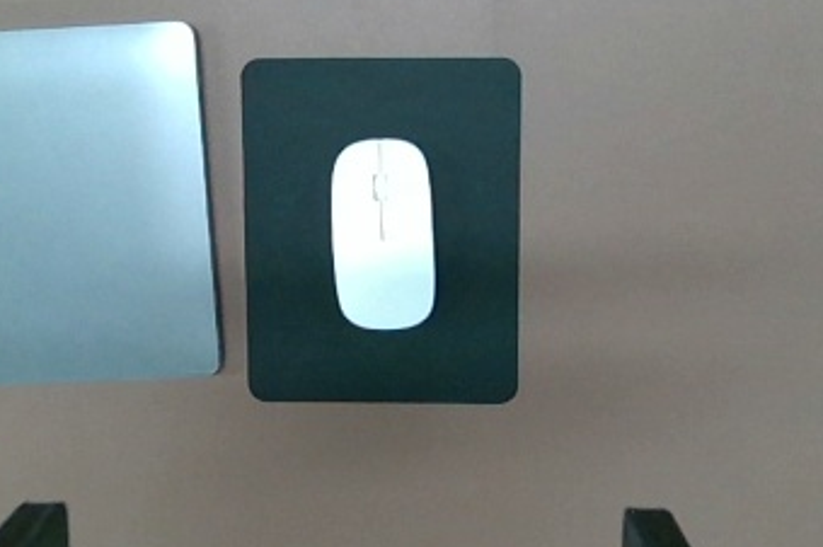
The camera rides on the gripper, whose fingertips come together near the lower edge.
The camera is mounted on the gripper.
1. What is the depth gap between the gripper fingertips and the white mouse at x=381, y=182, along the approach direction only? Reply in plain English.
About 0.371 meters along the axis.
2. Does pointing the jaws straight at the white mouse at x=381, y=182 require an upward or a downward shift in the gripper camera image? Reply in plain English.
It's up.
